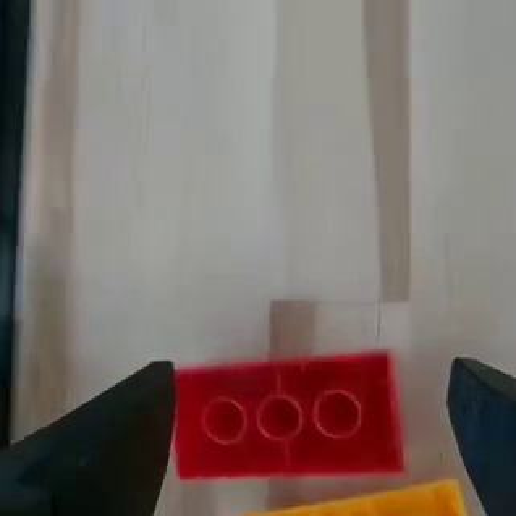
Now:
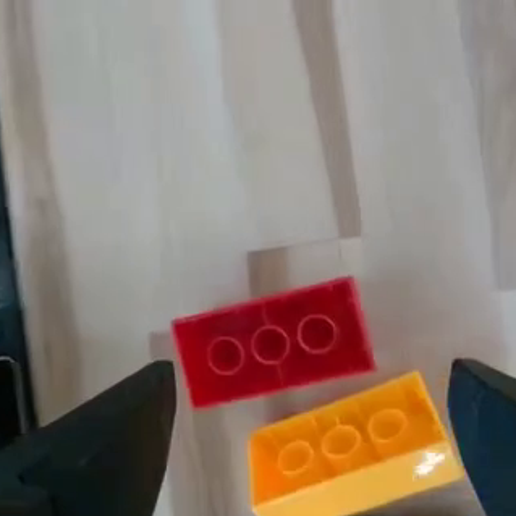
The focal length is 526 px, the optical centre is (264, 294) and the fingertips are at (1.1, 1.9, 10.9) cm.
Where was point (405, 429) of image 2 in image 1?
out of view
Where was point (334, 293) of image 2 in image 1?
[364, 368]
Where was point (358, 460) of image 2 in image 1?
out of view
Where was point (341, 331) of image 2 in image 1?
[366, 416]
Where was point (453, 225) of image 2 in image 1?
out of view
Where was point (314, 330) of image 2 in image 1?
[334, 409]
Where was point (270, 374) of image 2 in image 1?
[276, 453]
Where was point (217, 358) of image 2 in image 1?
[215, 422]
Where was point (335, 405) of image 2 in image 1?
[347, 502]
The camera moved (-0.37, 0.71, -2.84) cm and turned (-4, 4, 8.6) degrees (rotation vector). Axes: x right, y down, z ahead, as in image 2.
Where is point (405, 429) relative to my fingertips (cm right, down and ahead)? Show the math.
Match in image 1: out of view, so can't triangulate
Estimated depth ≈ 16.6 cm
Right of the camera = (x − centre x) × depth ÷ focal length = (405 − 264) × 16.6 ÷ 526 = 4.4 cm
Down from the camera = (y − centre y) × depth ÷ focal length = (429 − 294) × 16.6 ÷ 526 = 4.3 cm
Offset = (right, down, depth) − fingertips = (4.4, 4.3, 16.6) − (1.1, 1.9, 10.9) = (3.3, 2.4, 5.7) cm
Would closing now pinch that exact spot? no
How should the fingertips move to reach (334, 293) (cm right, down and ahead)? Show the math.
Match in image 1: (364, 368)
Lens distortion: small
Without the rotation = (364, 368) rotated by (4, -4, -8.6) degrees = (333, 318)
Parallax in y = 318 − 293 = 25 px
Pixels from centre = 318 − 294 = 24 px
Depth = (focal length × move down − pixels from centre × move ahead) ÷ parallax = (526 × 0.71 − 24 × (-2.84)) ÷ 25 = (373.46 − (-68.16)) ÷ 25 = 441.62 ÷ 25 = 17.7 cm
Right of the camera = (x − centre x) × depth ÷ focal length = (334 − 264) × 17.7 ÷ 526 = 2.4 cm
Down from the camera = (y − centre y) × depth ÷ focal length = (293 − 294) × 17.7 ÷ 526 = 0.0 cm
Offset = (right, down, depth) − fingertips = (2.4, 0.0, 17.7) − (1.1, 1.9, 10.9) = (1.3, -1.9, 6.8) cm
Would closing now pinch that exact spot? no
